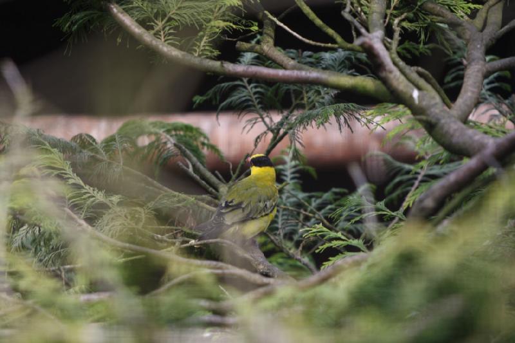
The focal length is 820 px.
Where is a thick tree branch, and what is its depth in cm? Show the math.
Location: (470, 78)
Opposite edges: (461, 121), (480, 33)
Size in the image = sqrt((480 - 461)**2 + (121 - 33)**2) = 90 px
Actual size ~ 18.3 cm
Depth = focal length * actual size / size in the image = 820 * 18.3 / 90 = 166.7 cm
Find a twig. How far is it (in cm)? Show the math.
Location: (165, 255)
Opposite edges: (64, 210), (273, 282)
Size in the image = sqrt((273 - 64)**2 + (282 - 210)**2) = 221 px
Actual size ~ 40.3 cm
Depth = focal length * actual size / size in the image = 820 * 40.3 / 221 = 149.5 cm
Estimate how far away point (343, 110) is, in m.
1.931
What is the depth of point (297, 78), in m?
1.662
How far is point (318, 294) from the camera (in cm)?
138.9
